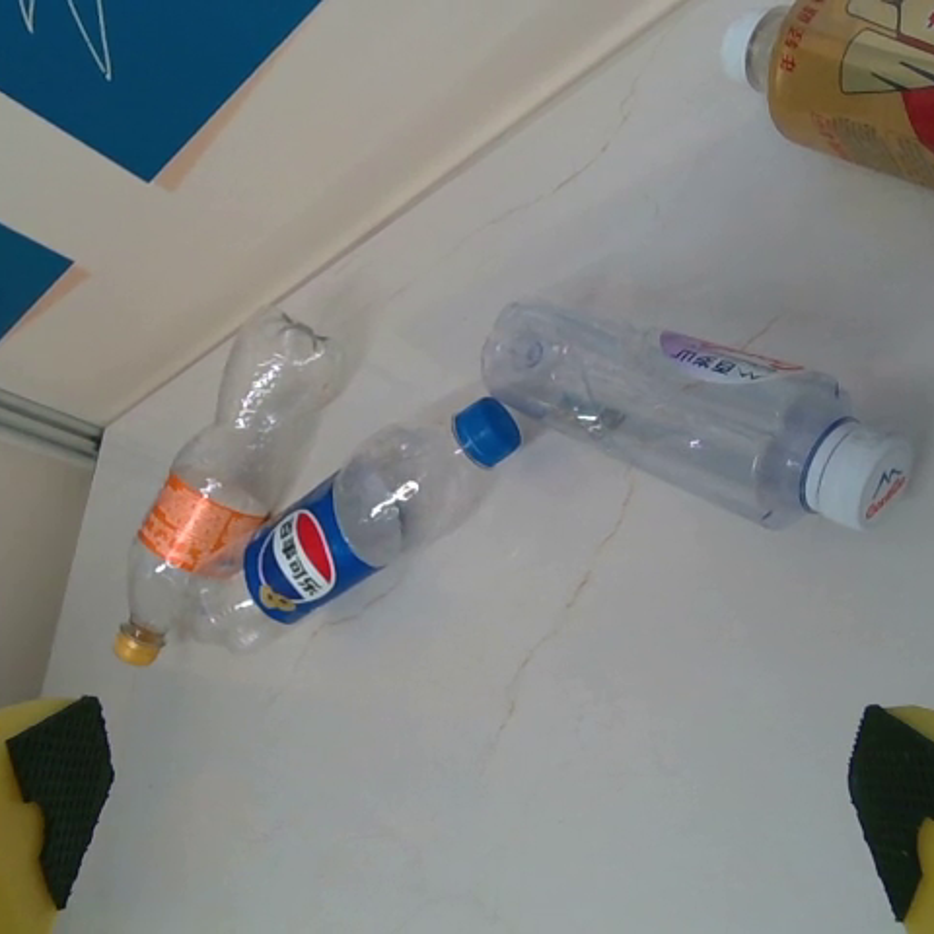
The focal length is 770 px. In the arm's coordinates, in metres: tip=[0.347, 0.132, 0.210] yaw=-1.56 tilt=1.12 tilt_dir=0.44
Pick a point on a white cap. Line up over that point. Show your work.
White cap: at (855, 475)
Going straight down, the gripper lands at: (917, 820)
Gap right in the picture ~ 0.017 m (measured in the arm's xy plane; from this camera angle, the point appears left of the landing spot)
Gap up in the picture ~ 0.093 m
Picture right, in the arm's axes = (cos(yaw), sin(yaw)) = (cos(-1.56), sin(-1.56)) = (0.011, -1.000)
Picture up, in the arm's axes = (-sin(yaw), cos(yaw)) = (1.000, 0.011)
Move = gap right * picture right + gap up * picture up = 0.017 * (0.011, -1.000) + 0.093 * (1.000, 0.011) = (0.093, -0.016) m
Target = tip + move = (0.347, 0.132) + (0.093, -0.016) = (0.440, 0.116) m
Length of the move = sqrt(0.093**2 + (-0.016)**2) = 0.094 m
Already lined up (within 0.02 m)? 0.094 >= 0.02, so no
